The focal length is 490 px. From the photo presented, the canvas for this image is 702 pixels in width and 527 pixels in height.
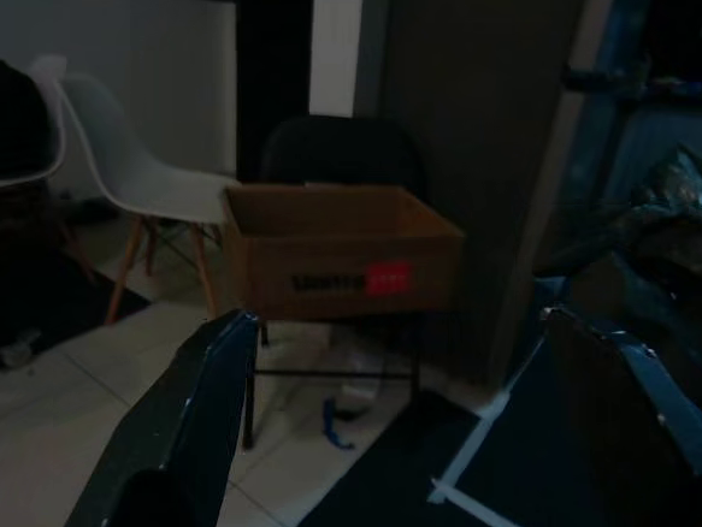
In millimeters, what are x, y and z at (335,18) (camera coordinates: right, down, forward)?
(-36, -596, 1190)

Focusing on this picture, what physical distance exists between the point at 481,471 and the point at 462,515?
0.13 metres

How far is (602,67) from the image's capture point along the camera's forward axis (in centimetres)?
101.4

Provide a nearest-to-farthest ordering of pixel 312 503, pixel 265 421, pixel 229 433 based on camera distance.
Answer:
1. pixel 229 433
2. pixel 312 503
3. pixel 265 421

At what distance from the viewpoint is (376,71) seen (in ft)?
4.17

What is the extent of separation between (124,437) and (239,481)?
1103 millimetres

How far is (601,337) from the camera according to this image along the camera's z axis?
0.279 feet

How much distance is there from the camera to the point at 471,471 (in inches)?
43.61

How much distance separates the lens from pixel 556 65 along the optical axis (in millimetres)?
1029

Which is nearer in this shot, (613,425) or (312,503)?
(613,425)

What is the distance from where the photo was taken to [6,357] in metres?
1.31

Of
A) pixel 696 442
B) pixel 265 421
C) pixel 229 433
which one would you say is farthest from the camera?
pixel 265 421

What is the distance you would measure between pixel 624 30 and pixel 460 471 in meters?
1.05

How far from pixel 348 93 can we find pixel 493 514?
1015 mm

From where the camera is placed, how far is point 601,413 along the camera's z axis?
0.273ft

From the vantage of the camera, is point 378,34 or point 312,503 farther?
point 378,34

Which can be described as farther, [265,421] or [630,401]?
[265,421]

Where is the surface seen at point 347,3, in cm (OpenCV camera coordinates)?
(-0.7, -61.9, 115.9)

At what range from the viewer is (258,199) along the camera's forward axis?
1109mm

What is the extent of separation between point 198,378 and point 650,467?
70 millimetres

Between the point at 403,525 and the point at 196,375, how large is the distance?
3.413 feet

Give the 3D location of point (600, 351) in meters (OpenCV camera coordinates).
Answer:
(0.044, 0.015, 0.084)

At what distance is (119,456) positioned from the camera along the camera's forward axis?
68 millimetres
